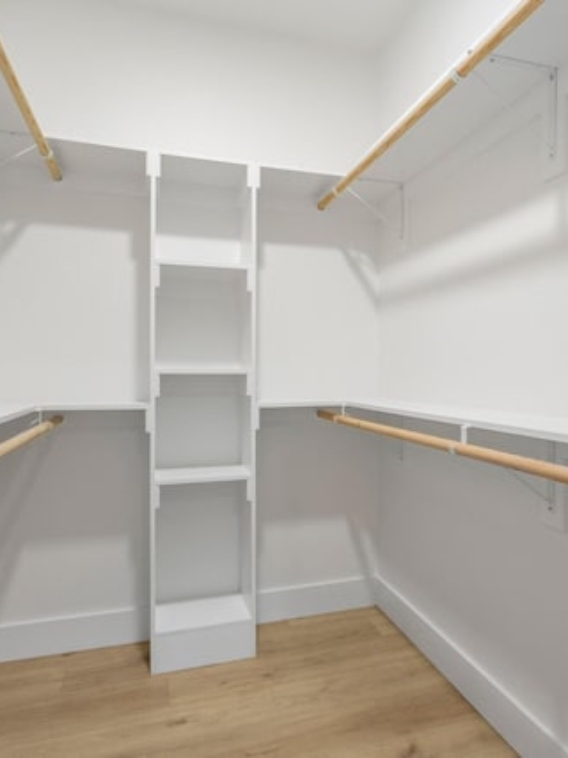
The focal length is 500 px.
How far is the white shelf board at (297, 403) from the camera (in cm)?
204.1
